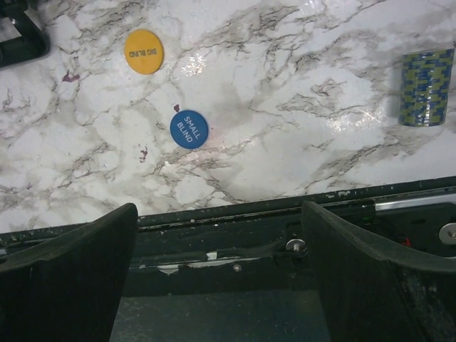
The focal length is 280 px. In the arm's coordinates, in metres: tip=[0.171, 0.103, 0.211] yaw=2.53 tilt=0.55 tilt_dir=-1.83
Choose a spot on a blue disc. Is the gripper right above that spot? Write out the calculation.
Blue disc: at (189, 127)
Where the gripper would land: (261, 131)
Gap right in the image ~ -0.089 m
Gap up in the image ~ 0.003 m
Image right, in the arm's axes = (cos(yaw), sin(yaw)) = (cos(2.53), sin(2.53)) = (-0.819, 0.574)
Image up, in the arm's axes = (-sin(yaw), cos(yaw)) = (-0.574, -0.819)
Move = gap right * image right + gap up * image up = -0.089 * (-0.819, 0.574) + 0.003 * (-0.574, -0.819) = (0.071, -0.054) m
Goal = tip + move = (0.171, 0.103) + (0.071, -0.054) = (0.242, 0.049) m
Distance to move = sqrt(0.071**2 + (-0.054)**2) = 0.089 m
Lined up (within 0.02 m)? 0.089 >= 0.02, so no
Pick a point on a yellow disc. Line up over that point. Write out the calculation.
Yellow disc: at (143, 50)
Where the gripper would land: (261, 131)
Gap right in the image ~ -0.136 m
Gap up in the image ~ 0.094 m
Image right, in the arm's axes = (cos(yaw), sin(yaw)) = (cos(2.53), sin(2.53)) = (-0.819, 0.574)
Image up, in the arm's axes = (-sin(yaw), cos(yaw)) = (-0.574, -0.819)
Move = gap right * image right + gap up * image up = -0.136 * (-0.819, 0.574) + 0.094 * (-0.574, -0.819) = (0.057, -0.155) m
Goal = tip + move = (0.171, 0.103) + (0.057, -0.155) = (0.228, -0.052) m
Distance to move = sqrt(0.057**2 + (-0.155)**2) = 0.165 m
Lined up before moving (within 0.02 m)? 0.165 >= 0.02, so no
